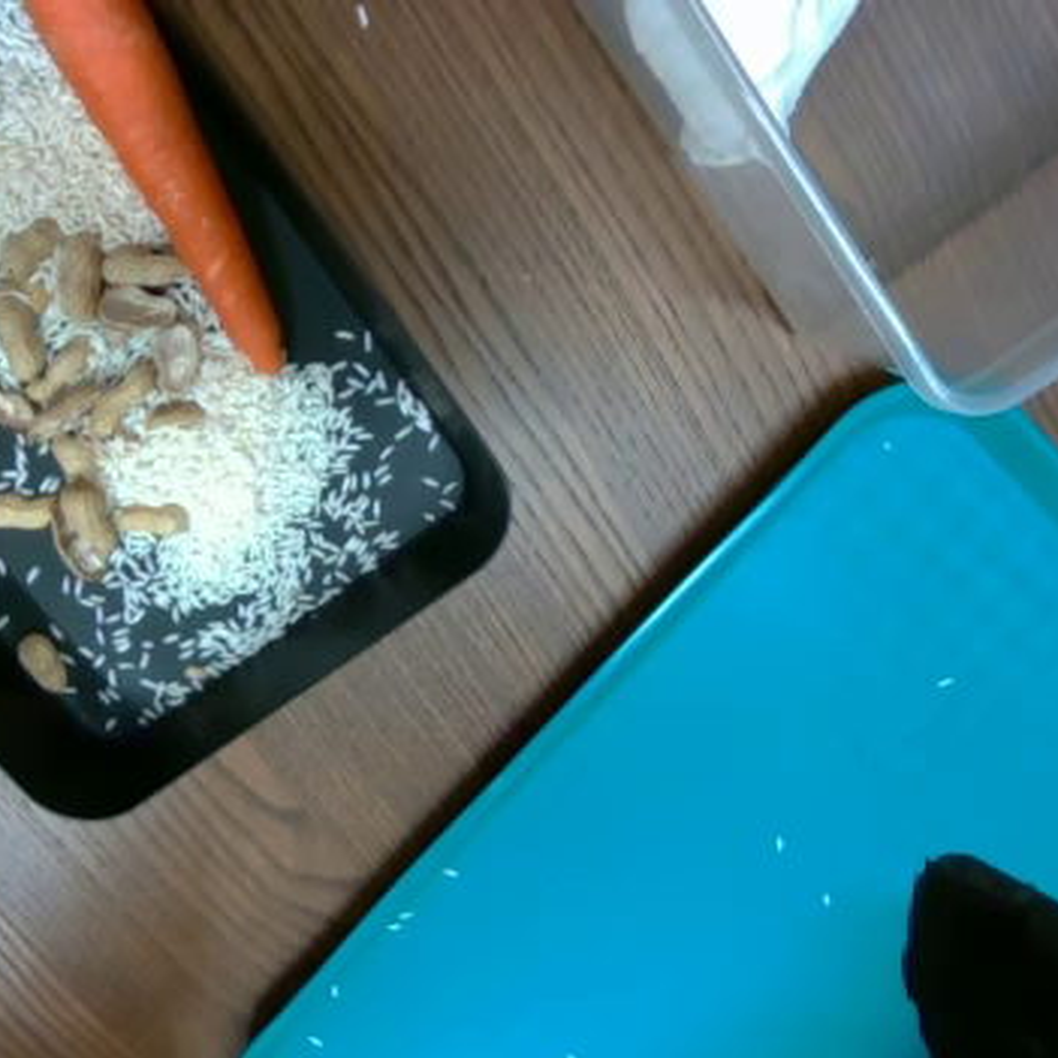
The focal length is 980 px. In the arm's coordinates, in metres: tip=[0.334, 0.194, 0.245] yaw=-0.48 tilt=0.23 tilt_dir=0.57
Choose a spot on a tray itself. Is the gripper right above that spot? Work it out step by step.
Tray itself: pixel (896, 758)
Going straight down, the gripper lands at: (360, 454)
Error right in the picture ≈ 0.212 m
Error up in the picture ≈ -0.124 m
Picture right, in the arm's axes = (cos(yaw), sin(yaw)) = (cos(-0.48), sin(-0.48)) = (0.887, -0.462)
Picture up, in the arm's axes = (-sin(yaw), cos(yaw)) = (0.462, 0.887)
Move = error right * picture right + error up * picture up = 0.212 * (0.887, -0.462) + (-0.124) * (0.462, 0.887) = (0.131, -0.208) m
Goal = tip + move = (0.334, 0.194) + (0.131, -0.208) = (0.465, -0.014) m
Distance to move = sqrt(0.131^2 + (-0.208)^2) = 0.246 m
Lined up (within 0.02 m)? 0.246 >= 0.02, so no
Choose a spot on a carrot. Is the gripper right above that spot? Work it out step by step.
Carrot: pixel (158, 152)
Going straight down, the gripper lands at: (360, 454)
Error right in the picture ≈ -0.058 m
Error up in the picture ≈ 0.093 m
Picture right, in the arm's axes = (cos(yaw), sin(yaw)) = (cos(-0.48), sin(-0.48)) = (0.887, -0.462)
Picture up, in the arm's axes = (-sin(yaw), cos(yaw)) = (0.462, 0.887)
Move = error right * picture right + error up * picture up = -0.058 * (0.887, -0.462) + 0.093 * (0.462, 0.887) = (-0.008, 0.109) m
Goal = tip + move = (0.334, 0.194) + (-0.008, 0.109) = (0.326, 0.303) m
Distance to move = sqrt((-0.008)^2 + 0.109^2) = 0.109 m
Lined up (within 0.02 m)? 0.109 >= 0.02, so no
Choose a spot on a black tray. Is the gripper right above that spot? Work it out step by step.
Black tray: pixel (236, 709)
Going straight down, the gripper lands at: (360, 454)
Error right in the picture ≈ -0.045 m
Error up in the picture ≈ -0.091 m
Picture right, in the arm's axes = (cos(yaw), sin(yaw)) = (cos(-0.48), sin(-0.48)) = (0.887, -0.462)
Picture up, in the arm's axes = (-sin(yaw), cos(yaw)) = (0.462, 0.887)
Move = error right * picture right + error up * picture up = -0.045 * (0.887, -0.462) + (-0.091) * (0.462, 0.887) = (-0.082, -0.060) m
Goal = tip + move = (0.334, 0.194) + (-0.082, -0.060) = (0.252, 0.134) m
Distance to move = sqrt((-0.082)^2 + (-0.060)^2) = 0.102 m
Lined up (within 0.02 m)? 0.102 >= 0.02, so no
